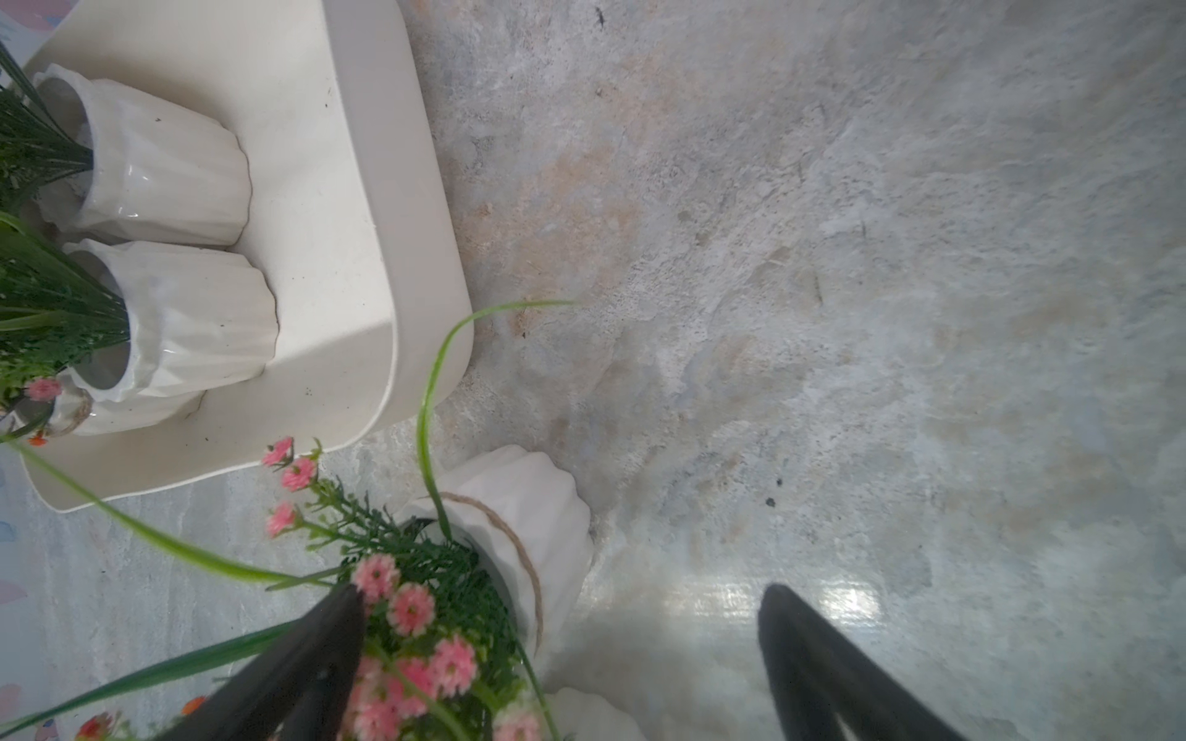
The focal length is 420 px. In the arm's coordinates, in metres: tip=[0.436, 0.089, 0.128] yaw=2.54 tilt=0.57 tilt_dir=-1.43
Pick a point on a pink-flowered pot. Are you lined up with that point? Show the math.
Pink-flowered pot: pixel (534, 507)
Going straight down, the gripper lands at: (666, 469)
Gap right in the picture ≈ -0.046 m
Gap up in the picture ≈ -0.009 m
Picture right, in the arm's axes = (cos(yaw), sin(yaw)) = (cos(2.54), sin(2.54)) = (-0.824, 0.566)
Picture up, in the arm's axes = (-sin(yaw), cos(yaw)) = (-0.566, -0.824)
Move = gap right * picture right + gap up * picture up = -0.046 * (-0.824, 0.566) + (-0.009) * (-0.566, -0.824) = (0.043, -0.019) m
New position = tip + move = (0.436, 0.089) + (0.043, -0.019) = (0.479, 0.070) m
Distance to move = sqrt(0.043^2 + (-0.019)^2) = 0.047 m
Lined up (within 0.02 m)? 0.047 >= 0.02, so no
